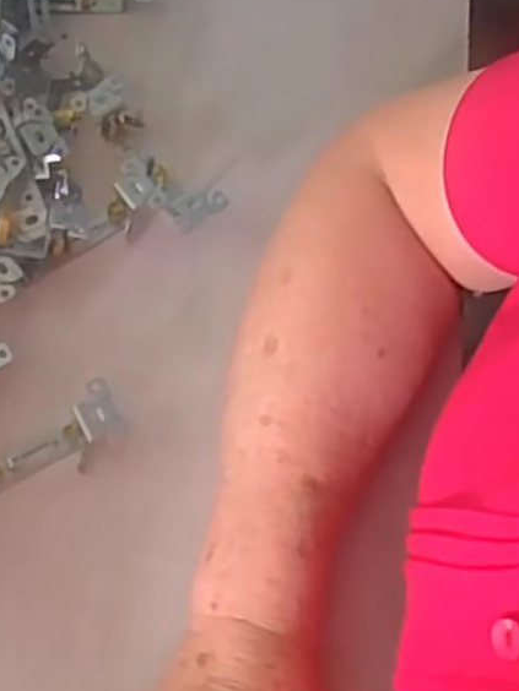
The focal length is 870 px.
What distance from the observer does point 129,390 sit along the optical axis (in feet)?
1.467

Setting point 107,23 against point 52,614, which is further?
point 107,23

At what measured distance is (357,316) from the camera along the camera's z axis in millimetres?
404

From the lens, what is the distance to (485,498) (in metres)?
0.312

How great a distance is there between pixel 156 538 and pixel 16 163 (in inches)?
7.97

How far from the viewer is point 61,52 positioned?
1.624ft

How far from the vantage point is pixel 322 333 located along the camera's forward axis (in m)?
0.402

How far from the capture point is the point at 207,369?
0.456 meters

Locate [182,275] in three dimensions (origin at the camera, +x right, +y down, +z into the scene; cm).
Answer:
(-4.2, -3.8, 47.0)

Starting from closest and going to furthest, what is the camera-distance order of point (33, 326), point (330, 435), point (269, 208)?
point (330, 435)
point (33, 326)
point (269, 208)

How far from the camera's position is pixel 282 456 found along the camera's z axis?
391 millimetres

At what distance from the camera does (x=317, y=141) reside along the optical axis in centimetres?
52.1

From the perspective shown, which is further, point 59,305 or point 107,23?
point 107,23

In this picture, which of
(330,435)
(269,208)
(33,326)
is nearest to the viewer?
(330,435)

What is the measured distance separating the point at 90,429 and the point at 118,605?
7.9cm

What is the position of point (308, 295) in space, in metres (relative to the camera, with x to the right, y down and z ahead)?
(0.022, -0.024, 0.407)

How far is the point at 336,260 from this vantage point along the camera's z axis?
0.409 metres

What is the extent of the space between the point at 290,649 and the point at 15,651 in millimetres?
125

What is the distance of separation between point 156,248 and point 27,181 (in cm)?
8.0

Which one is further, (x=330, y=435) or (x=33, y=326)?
(x=33, y=326)

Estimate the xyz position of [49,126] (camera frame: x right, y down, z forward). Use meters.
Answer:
(-0.115, -0.120, 0.462)

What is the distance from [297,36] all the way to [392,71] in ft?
0.212

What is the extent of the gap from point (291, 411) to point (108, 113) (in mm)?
202
